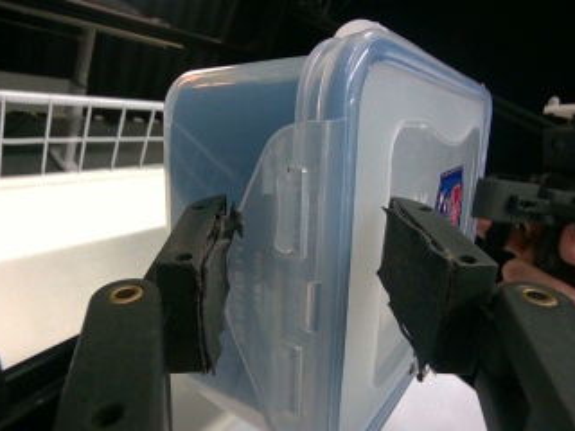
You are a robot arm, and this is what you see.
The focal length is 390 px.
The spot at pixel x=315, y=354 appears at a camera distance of 10.3 centimetres.
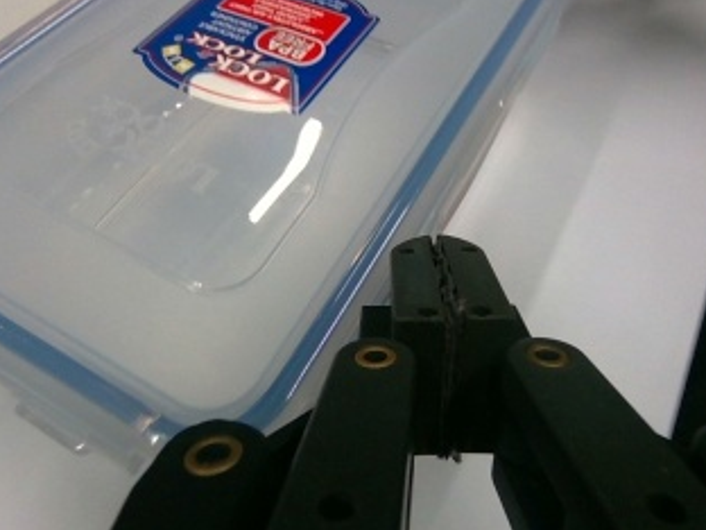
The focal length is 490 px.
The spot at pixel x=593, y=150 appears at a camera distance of 20.0 centimetres.
